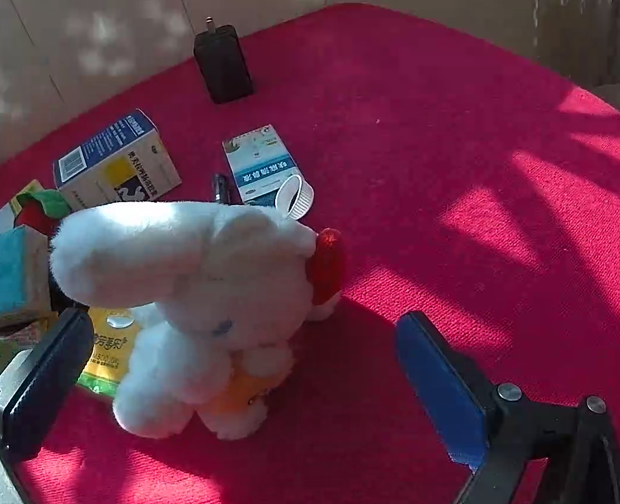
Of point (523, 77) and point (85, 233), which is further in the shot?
point (523, 77)

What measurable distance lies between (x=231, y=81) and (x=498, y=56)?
274mm

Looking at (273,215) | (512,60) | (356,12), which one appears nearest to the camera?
(273,215)

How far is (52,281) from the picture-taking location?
0.569 ft

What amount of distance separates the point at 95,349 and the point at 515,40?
1.078 meters

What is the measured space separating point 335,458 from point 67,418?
5.57 inches

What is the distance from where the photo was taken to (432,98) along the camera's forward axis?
27.0 cm

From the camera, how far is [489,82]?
272 millimetres

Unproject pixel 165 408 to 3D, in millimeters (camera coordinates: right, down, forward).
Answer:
(-47, 55, 110)

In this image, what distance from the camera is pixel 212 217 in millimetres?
98

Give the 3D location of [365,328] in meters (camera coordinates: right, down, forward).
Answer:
(0.027, 0.036, 0.168)

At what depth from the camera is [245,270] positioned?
0.336ft

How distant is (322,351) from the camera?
16.5cm

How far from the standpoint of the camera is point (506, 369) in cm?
14.2

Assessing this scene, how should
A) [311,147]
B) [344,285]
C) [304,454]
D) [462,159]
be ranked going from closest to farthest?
[304,454] < [344,285] < [462,159] < [311,147]

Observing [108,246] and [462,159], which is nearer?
[108,246]

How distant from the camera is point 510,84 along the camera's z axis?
26.5cm

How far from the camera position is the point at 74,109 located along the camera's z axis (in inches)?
14.79

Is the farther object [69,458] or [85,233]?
[69,458]

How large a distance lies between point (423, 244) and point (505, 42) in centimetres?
87.5

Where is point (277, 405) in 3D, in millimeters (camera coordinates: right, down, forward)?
(-12, 68, 152)

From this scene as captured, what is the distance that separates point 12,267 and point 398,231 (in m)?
0.217

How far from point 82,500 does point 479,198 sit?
0.890 feet
